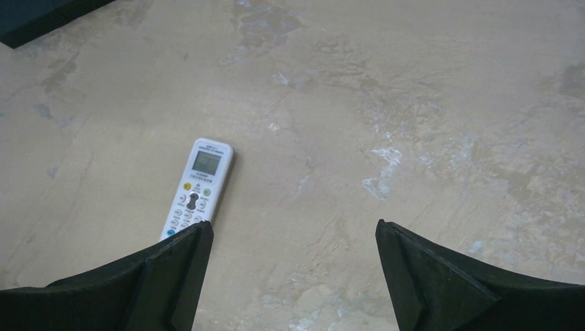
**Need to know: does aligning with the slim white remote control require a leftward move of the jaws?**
Yes

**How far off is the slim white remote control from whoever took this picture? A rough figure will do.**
Approximately 33 cm

